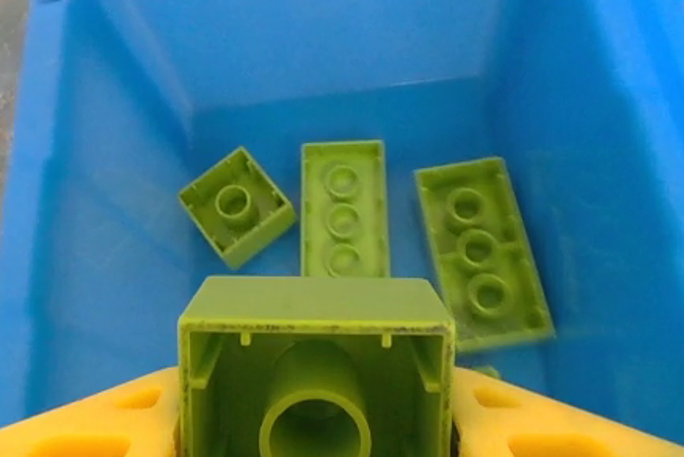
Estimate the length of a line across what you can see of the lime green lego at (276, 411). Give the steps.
True span: about 3.1 cm
Opposite edges: (181, 411), (451, 411)
Apparent span = 451 - 181 = 270 px
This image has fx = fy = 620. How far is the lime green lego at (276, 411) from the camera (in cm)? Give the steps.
Distance from the camera = focal length * true span / apparent span = 620 * 3.1 / 270 = 7.1 cm
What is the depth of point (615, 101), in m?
0.140
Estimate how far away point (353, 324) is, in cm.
7.1
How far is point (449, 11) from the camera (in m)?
0.222
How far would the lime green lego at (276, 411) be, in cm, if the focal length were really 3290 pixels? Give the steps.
Distance from the camera = focal length * true span / apparent span = 3290 * 3.1 / 270 = 37.8 cm
